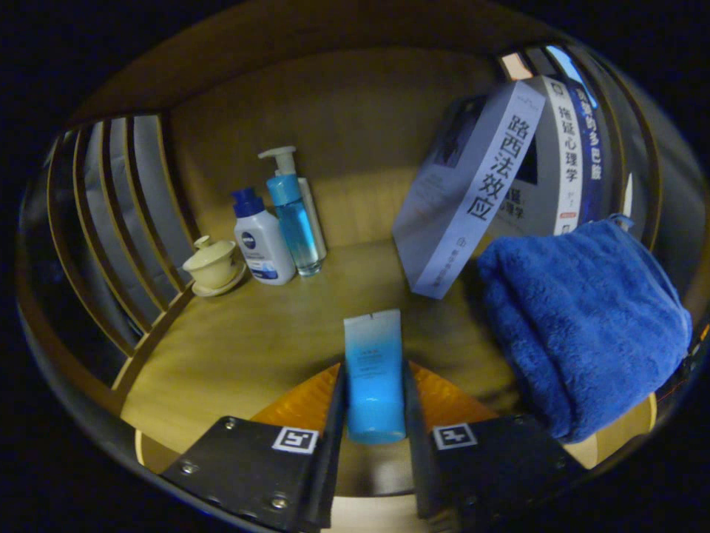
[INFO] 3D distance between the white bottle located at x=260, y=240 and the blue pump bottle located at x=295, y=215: 50mm.
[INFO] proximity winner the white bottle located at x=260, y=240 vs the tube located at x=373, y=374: The tube.
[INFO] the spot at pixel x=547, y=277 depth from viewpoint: 107mm.
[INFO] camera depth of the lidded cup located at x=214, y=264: 265mm.
